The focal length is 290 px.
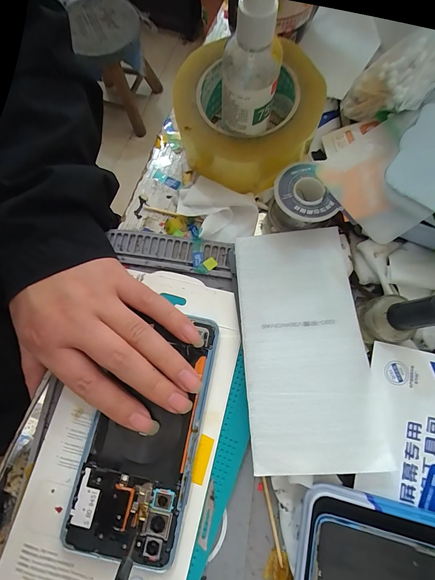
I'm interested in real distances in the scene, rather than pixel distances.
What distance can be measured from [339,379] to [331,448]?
42 millimetres

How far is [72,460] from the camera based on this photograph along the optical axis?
0.657 ft

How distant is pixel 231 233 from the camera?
0.813 ft

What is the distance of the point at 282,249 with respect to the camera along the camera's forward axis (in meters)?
0.23

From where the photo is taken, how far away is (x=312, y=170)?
23.1 centimetres

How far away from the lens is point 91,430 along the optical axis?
198 mm

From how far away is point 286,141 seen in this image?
22.8cm

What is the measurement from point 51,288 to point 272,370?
0.16 meters

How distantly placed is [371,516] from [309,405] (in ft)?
0.22

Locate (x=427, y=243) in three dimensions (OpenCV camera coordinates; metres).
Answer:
(0.162, -0.036, 0.221)

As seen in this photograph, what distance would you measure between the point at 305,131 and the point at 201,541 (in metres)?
0.30

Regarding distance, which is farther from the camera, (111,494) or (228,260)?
(228,260)

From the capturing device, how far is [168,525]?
0.606ft

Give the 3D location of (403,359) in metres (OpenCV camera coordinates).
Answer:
(0.126, 0.047, 0.195)

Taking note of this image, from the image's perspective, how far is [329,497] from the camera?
0.565 feet

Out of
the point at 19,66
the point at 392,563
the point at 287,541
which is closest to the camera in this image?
the point at 392,563

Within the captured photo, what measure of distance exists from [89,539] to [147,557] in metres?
0.04

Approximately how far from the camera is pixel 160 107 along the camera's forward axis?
1.18 m

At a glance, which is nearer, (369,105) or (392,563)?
(392,563)

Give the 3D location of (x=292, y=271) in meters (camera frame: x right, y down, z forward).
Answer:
(0.059, -0.015, 0.223)

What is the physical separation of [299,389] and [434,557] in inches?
4.42

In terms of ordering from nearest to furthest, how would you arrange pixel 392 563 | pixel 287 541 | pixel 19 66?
pixel 392 563
pixel 287 541
pixel 19 66

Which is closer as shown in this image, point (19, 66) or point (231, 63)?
point (231, 63)
